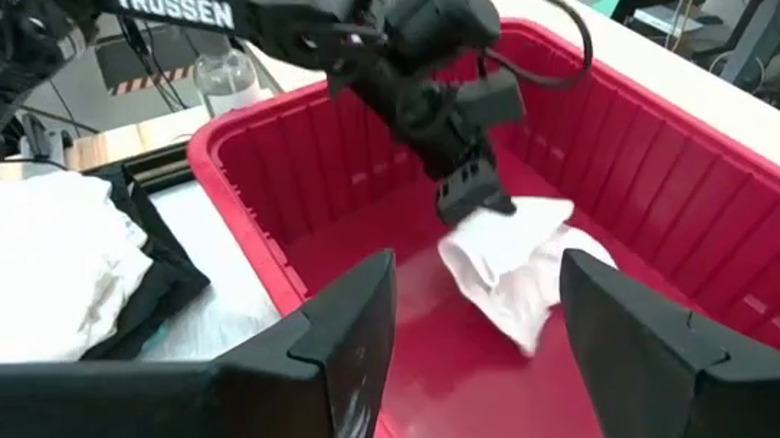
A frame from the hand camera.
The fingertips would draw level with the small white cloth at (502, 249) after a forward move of 32 cm.
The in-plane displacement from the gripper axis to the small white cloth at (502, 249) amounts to 6 cm right and 16 cm down.
